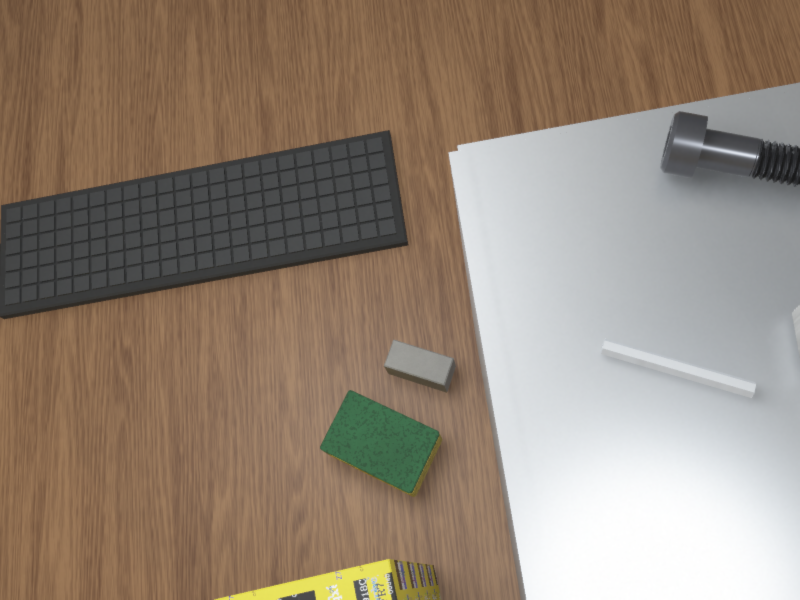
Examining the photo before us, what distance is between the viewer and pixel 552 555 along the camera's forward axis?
1.221ft

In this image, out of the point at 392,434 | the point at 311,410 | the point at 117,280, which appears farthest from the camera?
the point at 117,280

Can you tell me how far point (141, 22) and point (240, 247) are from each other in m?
0.334

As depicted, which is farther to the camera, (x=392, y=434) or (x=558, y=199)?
(x=392, y=434)

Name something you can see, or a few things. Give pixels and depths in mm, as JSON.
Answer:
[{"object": "block", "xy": [420, 365], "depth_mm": 765}]

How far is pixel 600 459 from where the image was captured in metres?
0.383

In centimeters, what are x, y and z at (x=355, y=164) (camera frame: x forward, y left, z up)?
(85.9, 4.6, 14.1)

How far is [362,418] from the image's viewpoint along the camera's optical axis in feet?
2.467

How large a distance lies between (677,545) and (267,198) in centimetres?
59.8

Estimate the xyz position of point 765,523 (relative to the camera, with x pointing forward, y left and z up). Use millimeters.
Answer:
(365, -162, -99)

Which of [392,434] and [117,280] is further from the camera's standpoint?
[117,280]

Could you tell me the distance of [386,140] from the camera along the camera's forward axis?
0.867m

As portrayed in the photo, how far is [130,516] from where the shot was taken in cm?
79.0

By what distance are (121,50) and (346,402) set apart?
1.698ft

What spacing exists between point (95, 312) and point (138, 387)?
0.099 meters

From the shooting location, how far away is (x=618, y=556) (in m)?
0.369

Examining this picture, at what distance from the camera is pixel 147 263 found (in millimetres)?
857

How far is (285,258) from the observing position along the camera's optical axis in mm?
839
